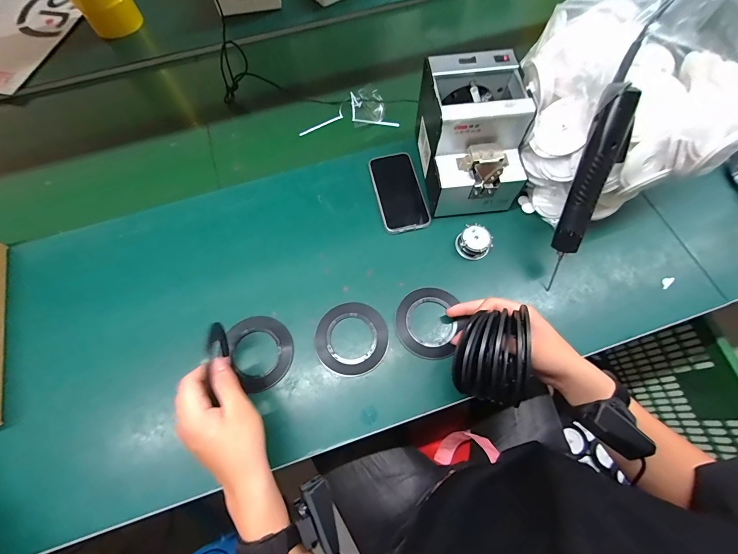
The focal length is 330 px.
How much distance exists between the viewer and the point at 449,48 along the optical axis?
874 mm

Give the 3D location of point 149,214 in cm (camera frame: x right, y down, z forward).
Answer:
(-36.0, -10.2, 53.9)

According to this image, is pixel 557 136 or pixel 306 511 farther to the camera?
pixel 557 136

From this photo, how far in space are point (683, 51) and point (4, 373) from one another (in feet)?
3.34

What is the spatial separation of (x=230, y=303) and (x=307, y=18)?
2.340 ft

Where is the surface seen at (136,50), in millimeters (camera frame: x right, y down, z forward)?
(-553, -539, 784)

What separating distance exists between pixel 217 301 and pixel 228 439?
0.735 feet

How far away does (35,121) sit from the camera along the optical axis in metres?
0.73

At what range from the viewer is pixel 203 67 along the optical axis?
877 mm

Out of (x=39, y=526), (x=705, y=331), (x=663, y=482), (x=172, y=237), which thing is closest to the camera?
(x=663, y=482)

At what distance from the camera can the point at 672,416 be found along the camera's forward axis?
0.93m

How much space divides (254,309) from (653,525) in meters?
0.46

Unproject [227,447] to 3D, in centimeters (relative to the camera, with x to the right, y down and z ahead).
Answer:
(-14.1, 17.0, 32.8)

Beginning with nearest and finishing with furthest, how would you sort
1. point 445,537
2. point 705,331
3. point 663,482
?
point 445,537, point 663,482, point 705,331

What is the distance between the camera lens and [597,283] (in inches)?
19.09

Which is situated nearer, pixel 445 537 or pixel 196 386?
pixel 445 537

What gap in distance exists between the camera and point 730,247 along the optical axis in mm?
515

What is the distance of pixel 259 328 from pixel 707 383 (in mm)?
1086

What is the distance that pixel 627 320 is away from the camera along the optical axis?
46.3cm

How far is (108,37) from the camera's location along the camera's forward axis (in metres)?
0.75

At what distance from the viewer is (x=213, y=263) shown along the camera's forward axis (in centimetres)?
51.5

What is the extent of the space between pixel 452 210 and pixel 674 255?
0.34 m

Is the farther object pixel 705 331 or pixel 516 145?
pixel 705 331
